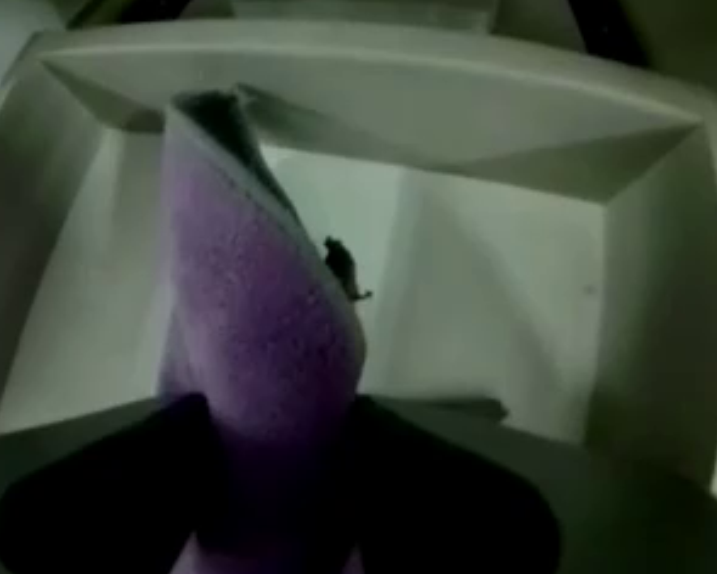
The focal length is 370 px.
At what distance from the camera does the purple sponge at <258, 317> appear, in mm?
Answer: 83 mm.
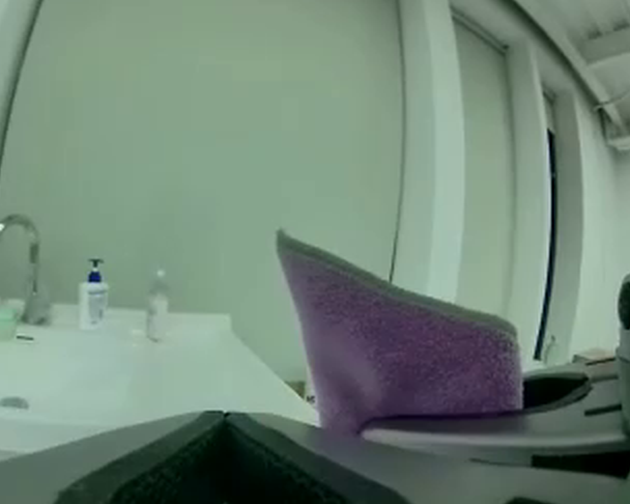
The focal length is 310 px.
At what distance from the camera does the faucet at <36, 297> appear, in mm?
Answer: 497 mm.
